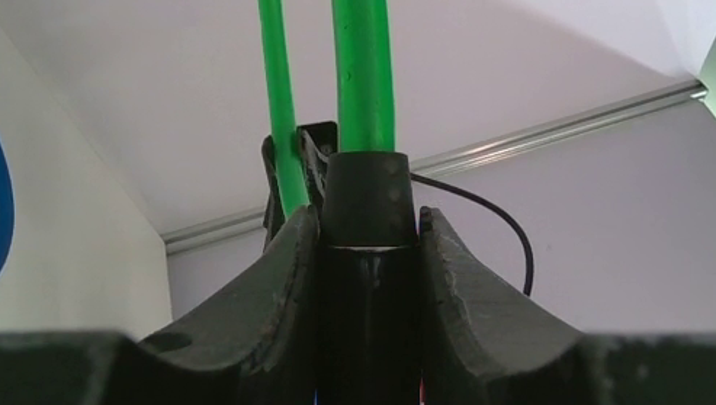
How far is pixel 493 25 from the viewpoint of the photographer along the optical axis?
812 millimetres

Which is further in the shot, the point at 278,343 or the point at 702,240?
the point at 702,240

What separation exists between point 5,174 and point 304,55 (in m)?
0.364

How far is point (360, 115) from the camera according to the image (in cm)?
12.2

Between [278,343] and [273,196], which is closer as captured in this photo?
[278,343]

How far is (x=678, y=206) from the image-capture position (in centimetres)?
96.1

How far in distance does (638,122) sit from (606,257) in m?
0.274

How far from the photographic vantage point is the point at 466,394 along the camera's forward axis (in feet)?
0.226

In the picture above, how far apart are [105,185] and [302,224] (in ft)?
2.303

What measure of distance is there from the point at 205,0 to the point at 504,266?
56.7cm

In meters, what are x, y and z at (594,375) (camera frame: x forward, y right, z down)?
(0.038, 0.014, 0.010)

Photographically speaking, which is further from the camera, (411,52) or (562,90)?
(562,90)

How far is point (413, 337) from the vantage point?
0.119m

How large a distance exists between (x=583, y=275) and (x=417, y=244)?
86.2 cm

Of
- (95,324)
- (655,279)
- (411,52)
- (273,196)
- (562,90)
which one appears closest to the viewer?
(273,196)

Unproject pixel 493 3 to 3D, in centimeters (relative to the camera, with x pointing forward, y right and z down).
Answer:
(77.8, 17.4, -25.6)

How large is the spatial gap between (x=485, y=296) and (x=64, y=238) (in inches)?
23.50

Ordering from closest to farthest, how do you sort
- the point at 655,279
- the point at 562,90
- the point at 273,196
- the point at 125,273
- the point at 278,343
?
the point at 278,343
the point at 273,196
the point at 125,273
the point at 655,279
the point at 562,90

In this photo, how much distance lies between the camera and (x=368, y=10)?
0.392 feet

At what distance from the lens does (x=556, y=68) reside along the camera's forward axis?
92.5 cm

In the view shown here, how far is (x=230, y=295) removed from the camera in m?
0.096

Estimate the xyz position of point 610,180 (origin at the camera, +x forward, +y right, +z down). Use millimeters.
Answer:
(993, 408, -36)

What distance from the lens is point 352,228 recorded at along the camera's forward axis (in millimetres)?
119
